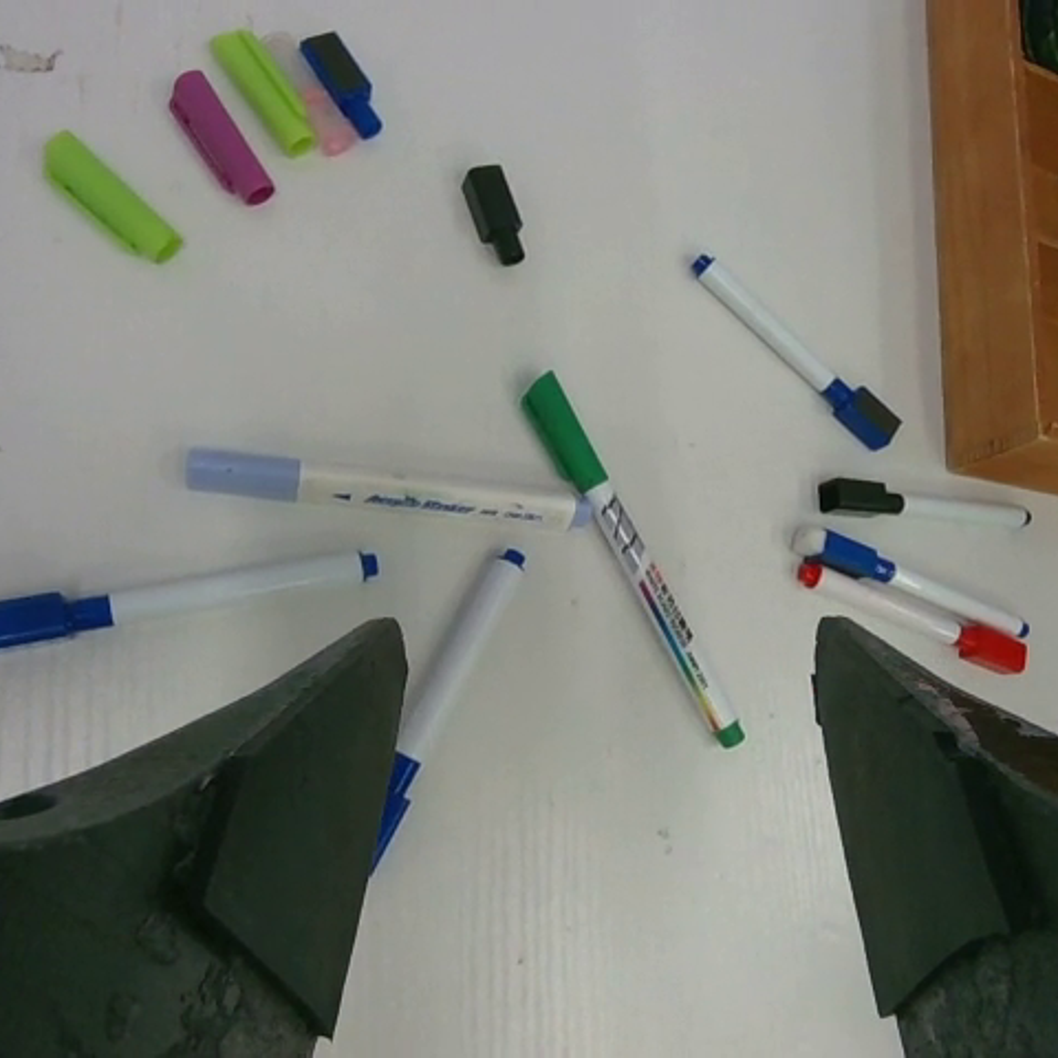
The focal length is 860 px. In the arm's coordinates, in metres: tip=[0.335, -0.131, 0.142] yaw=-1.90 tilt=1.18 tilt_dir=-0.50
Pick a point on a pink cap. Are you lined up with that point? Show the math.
Pink cap: pixel (327, 122)
Going straight down, the gripper lands at: (457, 693)
Gap right in the image: about -0.052 m
Gap up in the image: about 0.184 m
Image right, in the arm's axes = (cos(yaw), sin(yaw)) = (cos(-1.90), sin(-1.90)) = (-0.323, -0.946)
Image up, in the arm's axes = (-sin(yaw), cos(yaw)) = (0.946, -0.323)
Move = gap right * image right + gap up * image up = -0.052 * (-0.323, -0.946) + 0.184 * (0.946, -0.323) = (0.191, -0.010) m
Goal = tip + move = (0.335, -0.131) + (0.191, -0.010) = (0.526, -0.141) m
Length of the move = sqrt(0.191^2 + (-0.010)^2) = 0.191 m
Lined up (within 0.02 m)? 0.191 >= 0.02, so no
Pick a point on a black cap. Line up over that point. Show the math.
Black cap: pixel (492, 214)
Going straight down, the gripper lands at: (457, 693)
Gap right in the image: about 0.002 m
Gap up in the image: about 0.160 m
Image right, in the arm's axes = (cos(yaw), sin(yaw)) = (cos(-1.90), sin(-1.90)) = (-0.323, -0.946)
Image up, in the arm's axes = (-sin(yaw), cos(yaw)) = (0.946, -0.323)
Move = gap right * image right + gap up * image up = 0.002 * (-0.323, -0.946) + 0.160 * (0.946, -0.323) = (0.151, -0.054) m
Goal = tip + move = (0.335, -0.131) + (0.151, -0.054) = (0.486, -0.185) m
Length of the move = sqrt(0.151^2 + (-0.054)^2) = 0.160 m
Lined up already (within 0.02 m)? 0.160 >= 0.02, so no
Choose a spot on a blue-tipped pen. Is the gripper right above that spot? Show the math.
Blue-tipped pen: pixel (452, 673)
Going straight down, the gripper lands at: (457, 693)
Gap right in the image: about -0.002 m
Gap up in the image: about 0.007 m
Image right, in the arm's axes = (cos(yaw), sin(yaw)) = (cos(-1.90), sin(-1.90)) = (-0.323, -0.946)
Image up, in the arm's axes = (-sin(yaw), cos(yaw)) = (0.946, -0.323)
Move = gap right * image right + gap up * image up = -0.002 * (-0.323, -0.946) + 0.007 * (0.946, -0.323) = (0.007, 0.000) m
Goal = tip + move = (0.335, -0.131) + (0.007, 0.000) = (0.342, -0.131) m
Length of the move = sqrt(0.007^2 + 0.000^2) = 0.007 m
Lined up (within 0.02 m)? 0.007 < 0.02, so yes
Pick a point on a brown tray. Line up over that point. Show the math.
Brown tray: pixel (981, 265)
Going straight down, the gripper lands at: (457, 693)
Gap right in the image: about 0.208 m
Gap up in the image: about 0.180 m
Image right, in the arm's axes = (cos(yaw), sin(yaw)) = (cos(-1.90), sin(-1.90)) = (-0.323, -0.946)
Image up, in the arm's axes = (-sin(yaw), cos(yaw)) = (0.946, -0.323)
Move = gap right * image right + gap up * image up = 0.208 * (-0.323, -0.946) + 0.180 * (0.946, -0.323) = (0.103, -0.255) m
Goal = tip + move = (0.335, -0.131) + (0.103, -0.255) = (0.438, -0.386) m
Length of the move = sqrt(0.103^2 + (-0.255)^2) = 0.275 m
Lined up already (within 0.02 m)? 0.275 >= 0.02, so no
